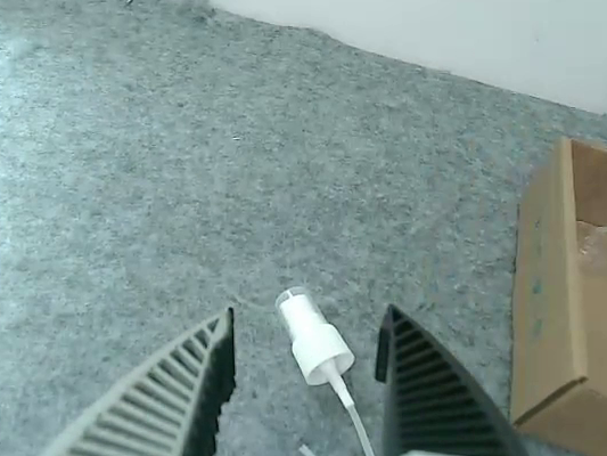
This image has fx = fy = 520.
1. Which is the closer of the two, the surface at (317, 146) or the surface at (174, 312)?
the surface at (174, 312)
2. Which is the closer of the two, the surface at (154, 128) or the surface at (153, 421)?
the surface at (153, 421)
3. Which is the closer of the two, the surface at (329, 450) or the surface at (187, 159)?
the surface at (329, 450)
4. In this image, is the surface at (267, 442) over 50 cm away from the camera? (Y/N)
N
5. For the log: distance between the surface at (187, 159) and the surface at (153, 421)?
26.3 cm
